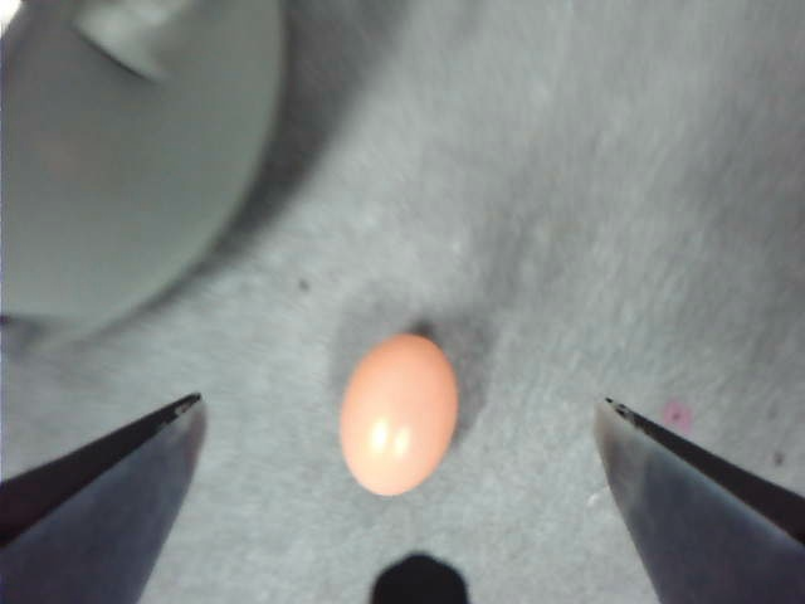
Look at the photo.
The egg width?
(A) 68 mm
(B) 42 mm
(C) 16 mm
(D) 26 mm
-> (B) 42 mm
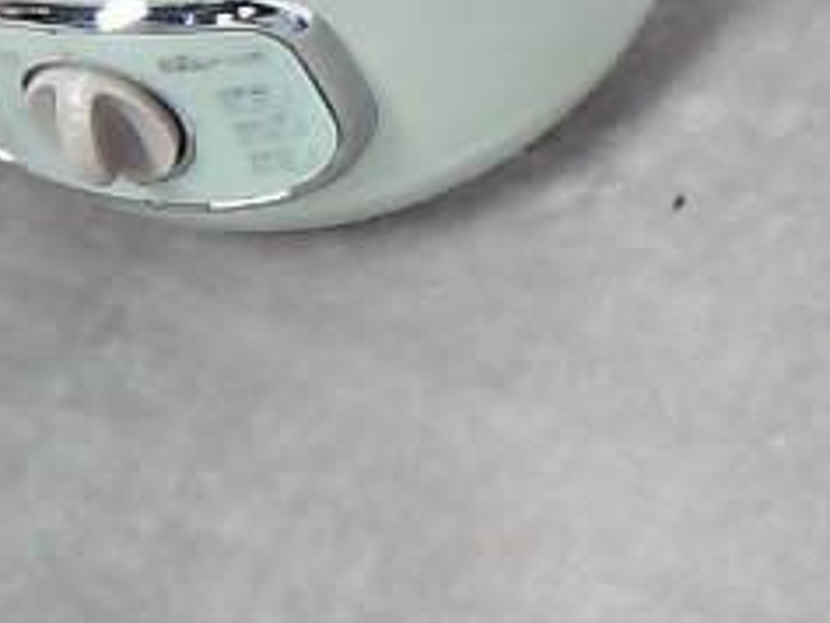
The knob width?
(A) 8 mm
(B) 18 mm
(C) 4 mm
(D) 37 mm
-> (D) 37 mm
